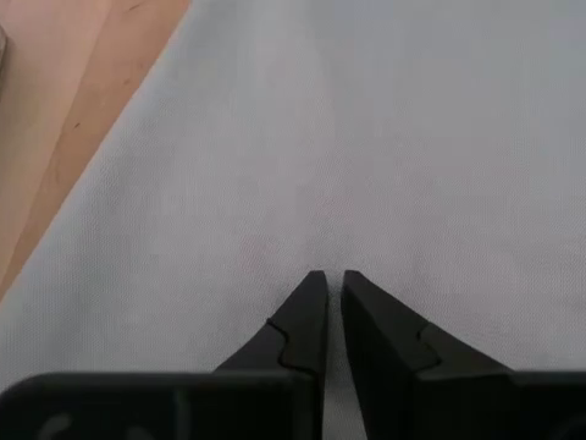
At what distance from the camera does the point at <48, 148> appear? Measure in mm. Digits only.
105
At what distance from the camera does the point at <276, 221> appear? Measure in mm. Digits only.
116
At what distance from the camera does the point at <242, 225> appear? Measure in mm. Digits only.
115
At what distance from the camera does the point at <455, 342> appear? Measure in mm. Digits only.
66
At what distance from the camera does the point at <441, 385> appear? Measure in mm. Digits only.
50
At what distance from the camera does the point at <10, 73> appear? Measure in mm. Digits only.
114
